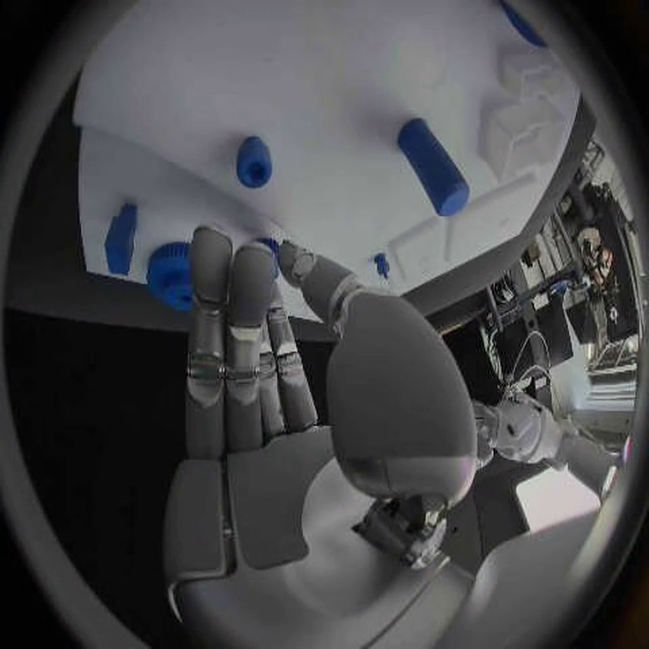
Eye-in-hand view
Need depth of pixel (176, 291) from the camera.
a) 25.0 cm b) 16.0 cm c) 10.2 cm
c
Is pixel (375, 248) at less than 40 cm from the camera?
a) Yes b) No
a
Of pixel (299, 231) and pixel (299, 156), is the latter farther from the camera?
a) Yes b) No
b
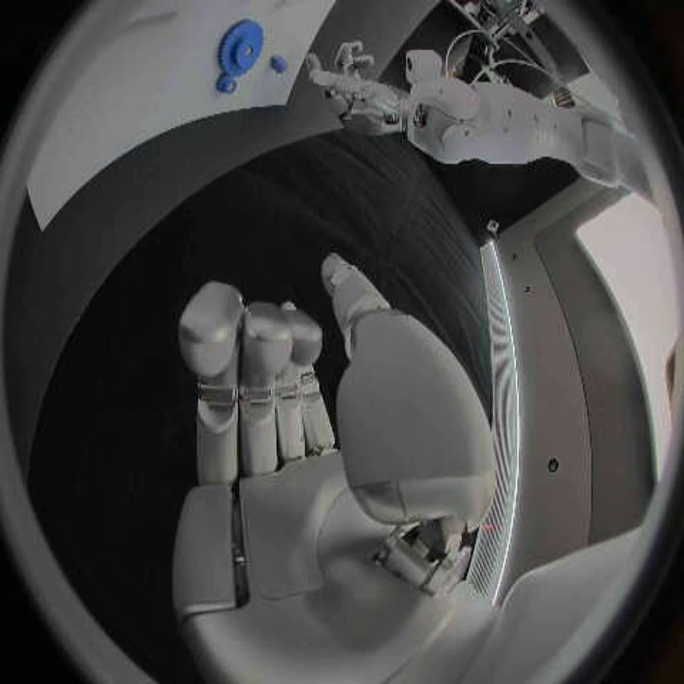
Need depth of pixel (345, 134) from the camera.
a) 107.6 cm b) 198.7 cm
a
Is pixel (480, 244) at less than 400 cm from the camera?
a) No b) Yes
b
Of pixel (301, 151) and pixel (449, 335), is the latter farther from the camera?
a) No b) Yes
b
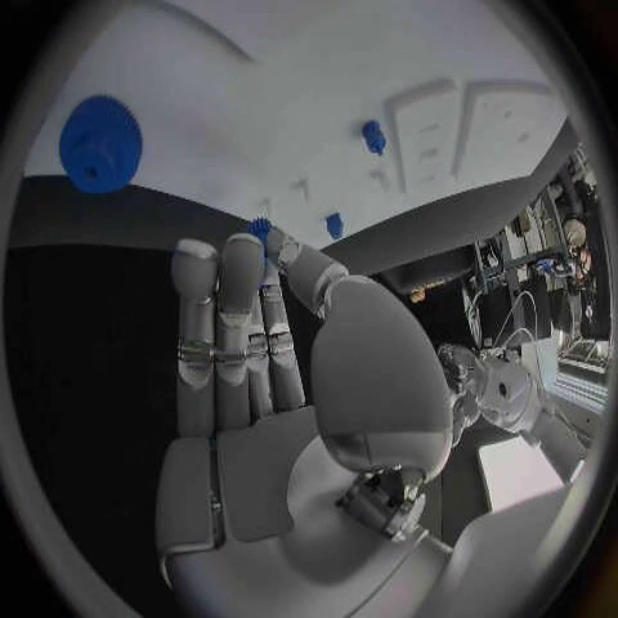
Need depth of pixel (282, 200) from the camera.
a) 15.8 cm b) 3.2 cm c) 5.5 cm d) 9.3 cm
a
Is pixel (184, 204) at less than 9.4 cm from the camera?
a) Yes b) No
b
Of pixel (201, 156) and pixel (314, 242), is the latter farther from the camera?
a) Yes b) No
a
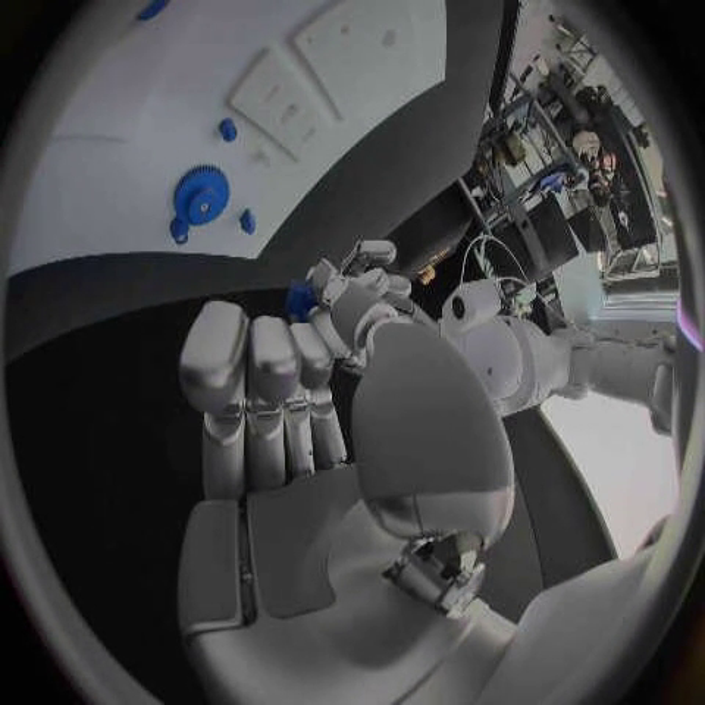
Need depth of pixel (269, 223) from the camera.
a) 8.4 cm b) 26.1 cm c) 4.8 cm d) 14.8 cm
b
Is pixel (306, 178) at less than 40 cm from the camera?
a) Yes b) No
a
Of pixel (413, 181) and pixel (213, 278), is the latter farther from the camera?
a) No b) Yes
a
